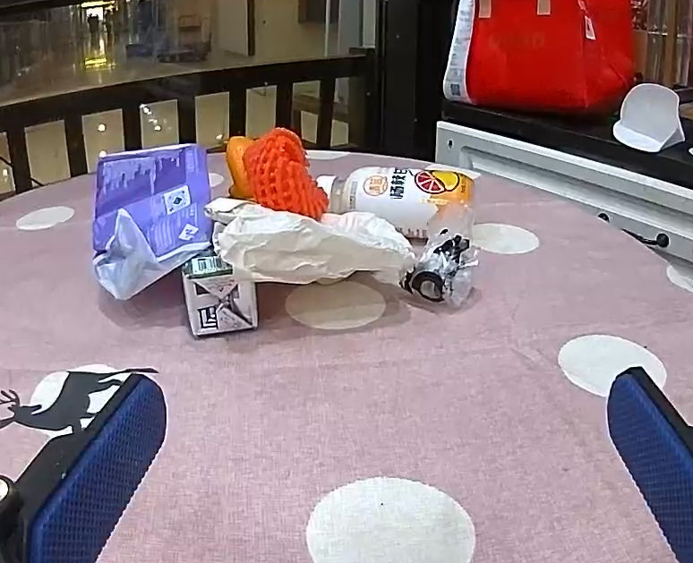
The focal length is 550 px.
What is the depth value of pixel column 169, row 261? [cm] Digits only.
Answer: 34.7
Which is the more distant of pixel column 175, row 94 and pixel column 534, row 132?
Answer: pixel column 175, row 94
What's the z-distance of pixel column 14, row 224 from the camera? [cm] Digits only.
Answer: 53.7
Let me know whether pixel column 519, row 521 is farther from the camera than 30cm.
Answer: No
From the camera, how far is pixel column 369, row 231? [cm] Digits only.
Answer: 38.1
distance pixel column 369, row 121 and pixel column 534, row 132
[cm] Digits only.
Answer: 83.6
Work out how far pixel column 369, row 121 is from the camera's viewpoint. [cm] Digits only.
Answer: 155.2
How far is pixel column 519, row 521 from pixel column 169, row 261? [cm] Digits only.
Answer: 25.7
